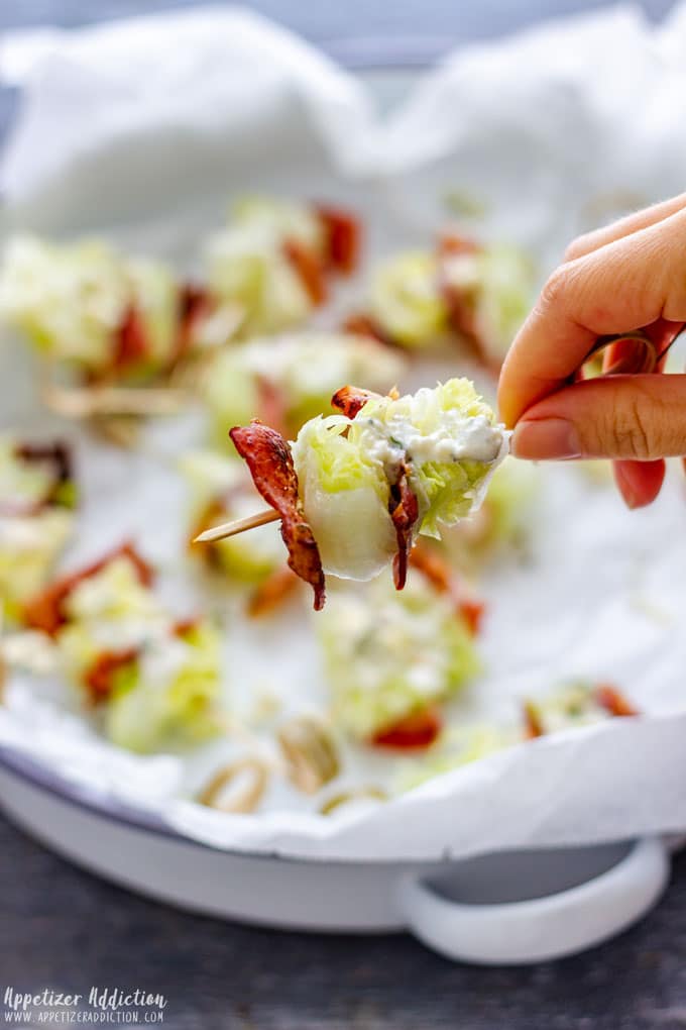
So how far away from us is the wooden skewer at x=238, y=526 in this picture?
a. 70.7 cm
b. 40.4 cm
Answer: b. 40.4 cm
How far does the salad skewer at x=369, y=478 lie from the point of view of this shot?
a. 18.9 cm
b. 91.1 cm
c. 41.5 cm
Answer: c. 41.5 cm
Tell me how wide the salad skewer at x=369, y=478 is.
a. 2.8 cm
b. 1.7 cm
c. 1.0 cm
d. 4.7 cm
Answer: d. 4.7 cm
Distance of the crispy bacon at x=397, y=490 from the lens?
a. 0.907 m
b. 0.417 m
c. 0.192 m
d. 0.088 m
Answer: b. 0.417 m
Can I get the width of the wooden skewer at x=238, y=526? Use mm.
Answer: 3 mm.
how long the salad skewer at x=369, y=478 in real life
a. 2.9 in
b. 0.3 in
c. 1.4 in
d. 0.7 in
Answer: a. 2.9 in
